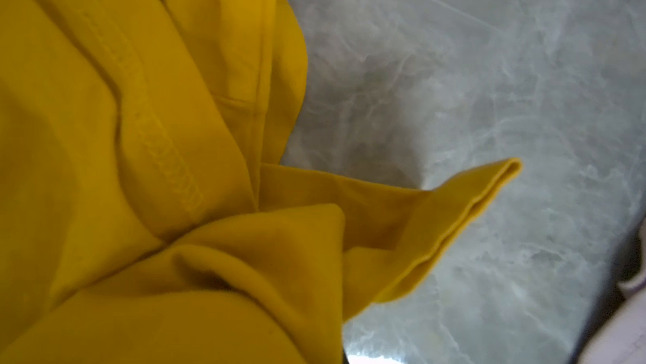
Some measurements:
Is the gap between the fingertips and the yellow folds at (74, 127) smaller than 4 cm?
=> no
